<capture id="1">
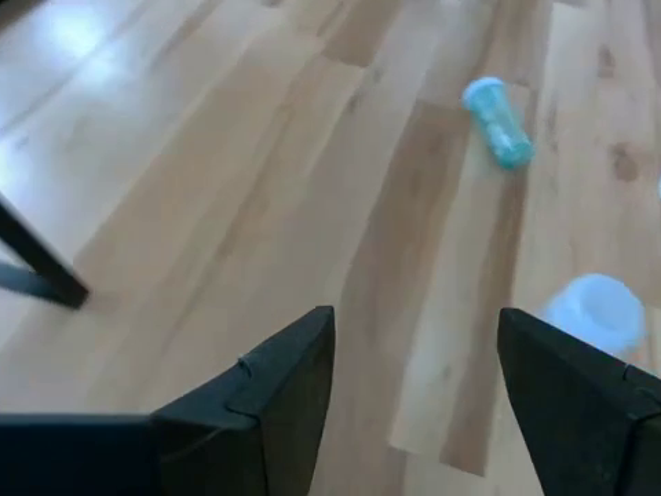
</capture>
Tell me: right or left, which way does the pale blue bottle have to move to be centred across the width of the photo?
left
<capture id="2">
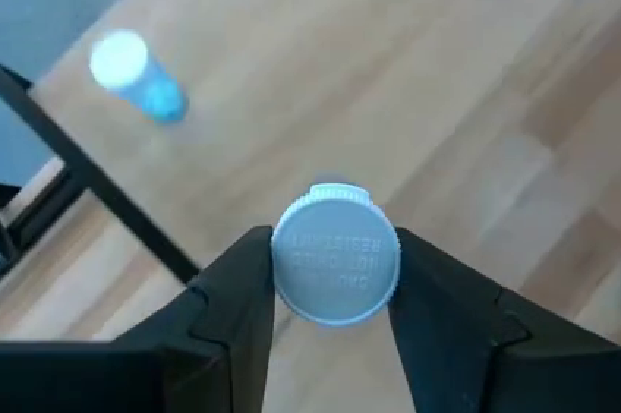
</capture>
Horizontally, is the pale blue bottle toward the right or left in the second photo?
left
